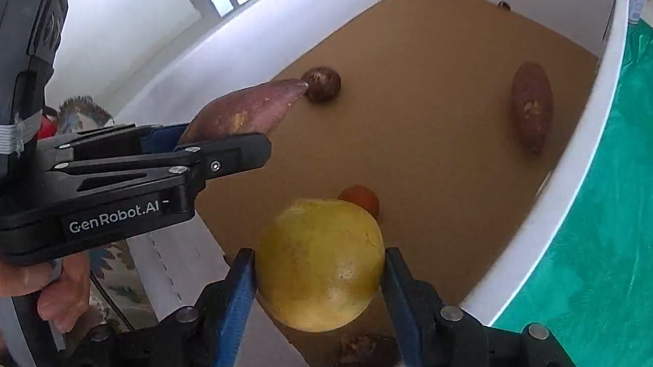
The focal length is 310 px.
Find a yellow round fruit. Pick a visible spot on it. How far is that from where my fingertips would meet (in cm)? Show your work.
Where the fingertips would meet: at (319, 261), depth ≈ 12.9 cm
Yellow round fruit: at (320, 263), depth ≈ 9.3 cm
Forward = object depth − fingertip depth = 9.3 − 12.9 = -3.6 cm
Right of the fingertips ≈ 0.0 cm
Down from the fingertips ≈ -0.9 cm
Distance = √(forward² + right² + down²) = √((-3.6)² + 0.0² + (-0.9)²) = 3.7 cm
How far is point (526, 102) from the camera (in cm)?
19.1
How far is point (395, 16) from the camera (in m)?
0.325
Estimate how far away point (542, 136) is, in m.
0.179
